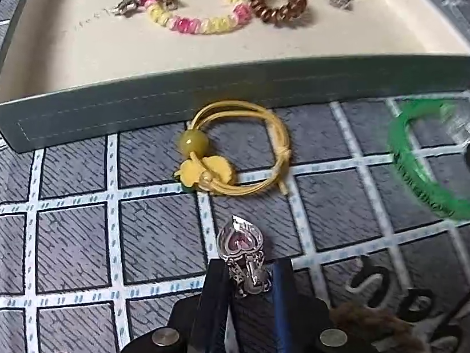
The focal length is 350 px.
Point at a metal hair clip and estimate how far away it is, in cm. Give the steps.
Location: (239, 241)
Opposite edges: (235, 215), (249, 294)
Apparent size = √((249 − 235)² + (294 − 215)²) = 80 px
Physical size ≈ 3.2 cm
Distance from the camera = focal length × physical size / apparent size = 350 × 3.2 / 80 = 14.0 cm
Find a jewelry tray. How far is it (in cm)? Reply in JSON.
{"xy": [77, 70], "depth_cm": 17.7}
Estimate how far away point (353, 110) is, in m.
0.189
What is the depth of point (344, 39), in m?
0.220
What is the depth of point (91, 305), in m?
0.120
